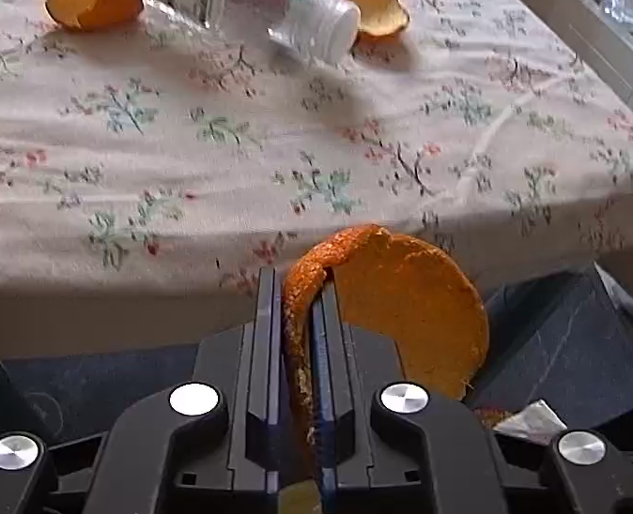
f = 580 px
Which one is deeper in the image, the spot at (102, 384) or the spot at (612, 97)?
The spot at (102, 384)

Now find how far the spot at (570, 14) is from the spot at (267, 467). Report lengths in mm.
1082 mm

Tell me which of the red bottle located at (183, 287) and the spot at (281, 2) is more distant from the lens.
Not found

